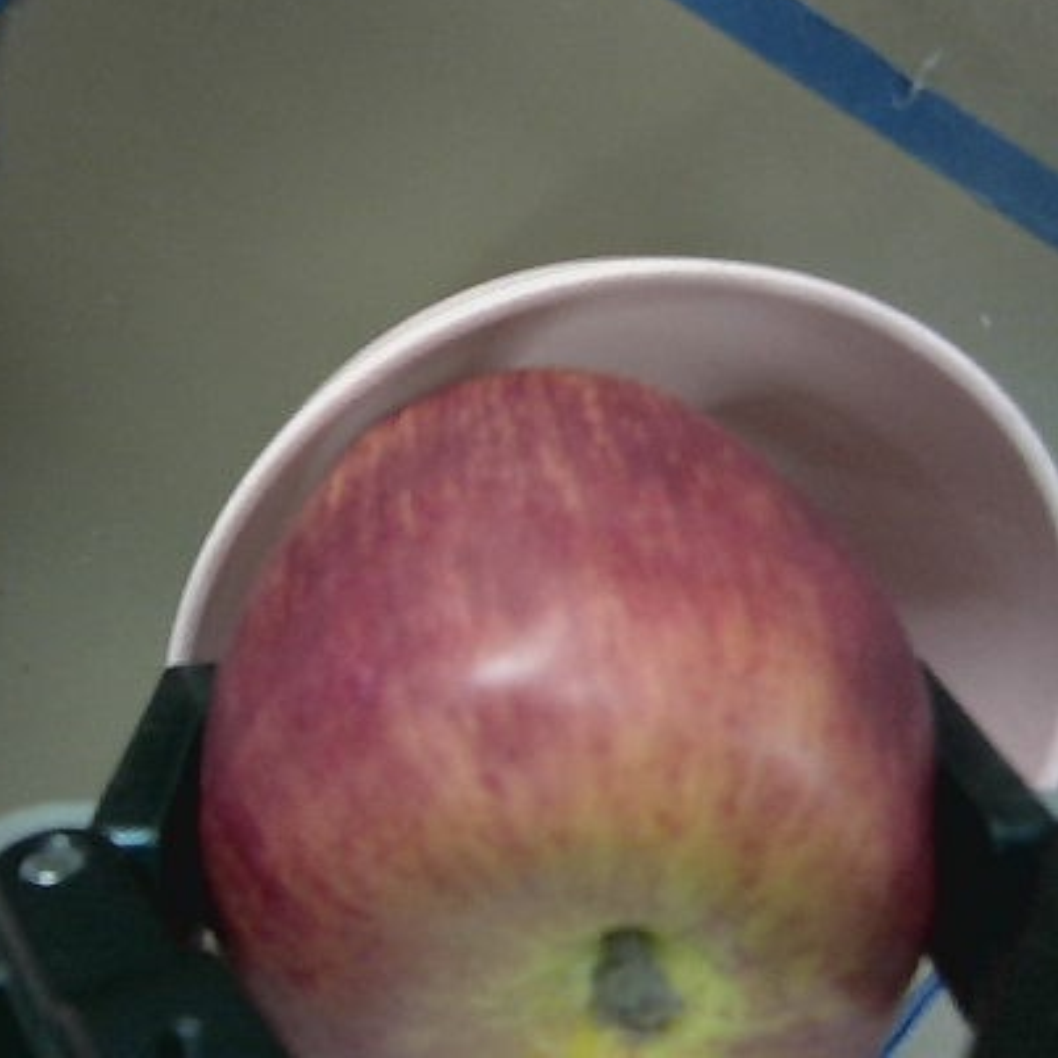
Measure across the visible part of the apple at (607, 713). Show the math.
Actual size ≈ 7.4 cm
Edges: (211, 713), (927, 713)
Apparent size = 927 - 211 = 716 px
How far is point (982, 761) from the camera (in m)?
0.123
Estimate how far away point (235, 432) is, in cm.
19.7
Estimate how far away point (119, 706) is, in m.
0.212
